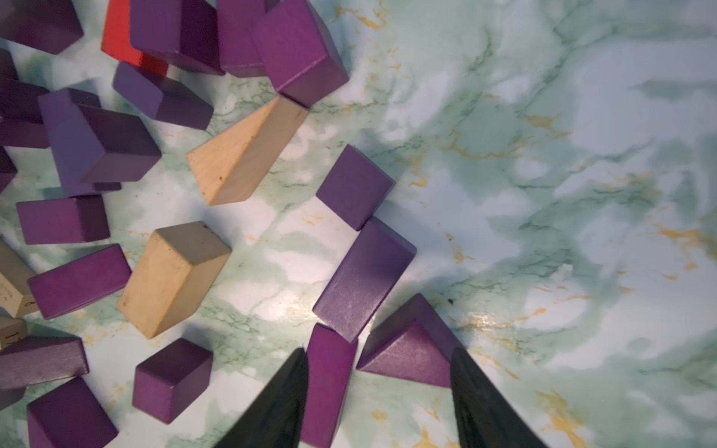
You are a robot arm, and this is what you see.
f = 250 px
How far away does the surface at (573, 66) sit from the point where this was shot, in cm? Depth: 11.7 centimeters.
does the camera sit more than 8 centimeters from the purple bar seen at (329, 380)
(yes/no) Yes.
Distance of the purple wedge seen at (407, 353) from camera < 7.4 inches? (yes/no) Yes.
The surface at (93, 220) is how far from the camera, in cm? Estimated at 17.0 centimeters.
